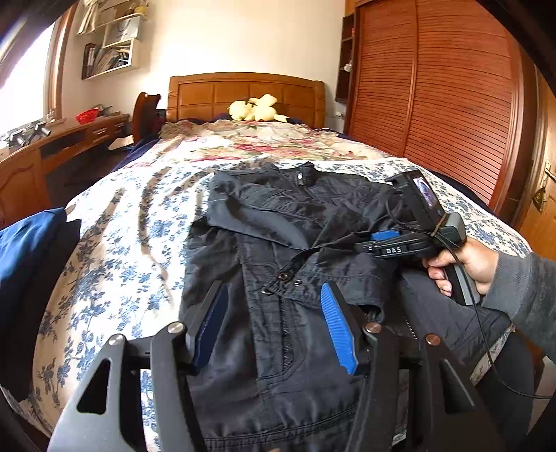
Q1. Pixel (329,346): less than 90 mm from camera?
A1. No

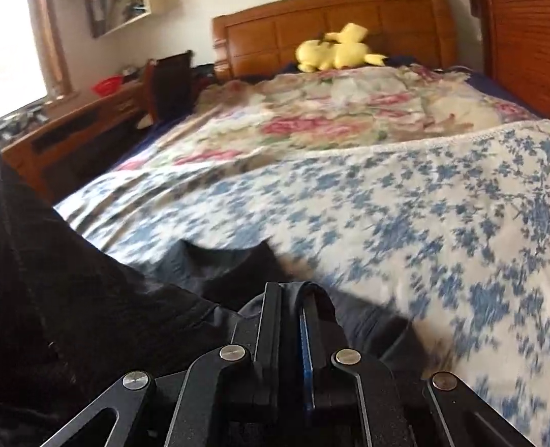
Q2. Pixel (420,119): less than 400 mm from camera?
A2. No

